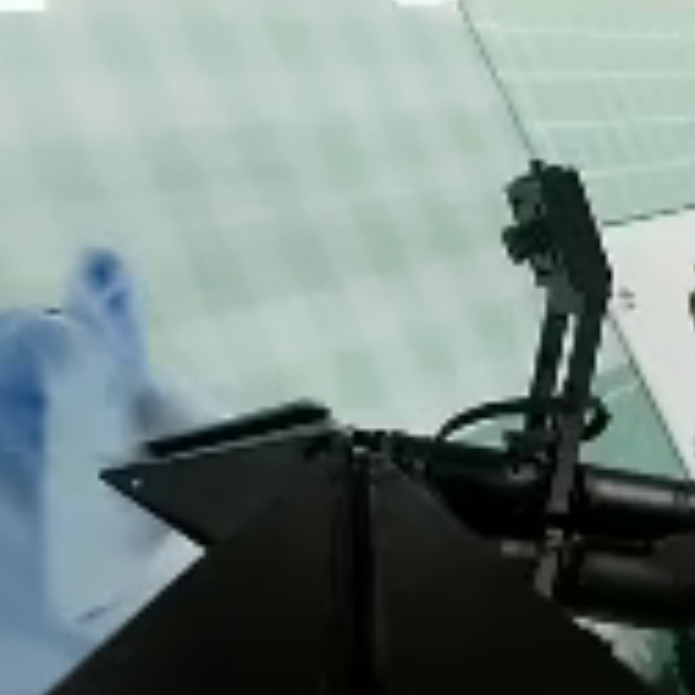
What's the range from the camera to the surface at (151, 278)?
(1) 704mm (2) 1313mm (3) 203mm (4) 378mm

(1)

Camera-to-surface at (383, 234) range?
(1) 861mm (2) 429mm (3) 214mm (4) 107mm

(1)

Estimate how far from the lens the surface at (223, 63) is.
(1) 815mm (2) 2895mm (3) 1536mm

(1)

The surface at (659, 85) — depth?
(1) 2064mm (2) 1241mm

(2)

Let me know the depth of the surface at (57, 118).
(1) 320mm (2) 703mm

(2)

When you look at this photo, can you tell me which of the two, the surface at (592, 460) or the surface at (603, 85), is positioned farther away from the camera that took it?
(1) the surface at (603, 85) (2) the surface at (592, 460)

(1)

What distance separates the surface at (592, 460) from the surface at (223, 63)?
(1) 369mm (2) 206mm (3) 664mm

(1)

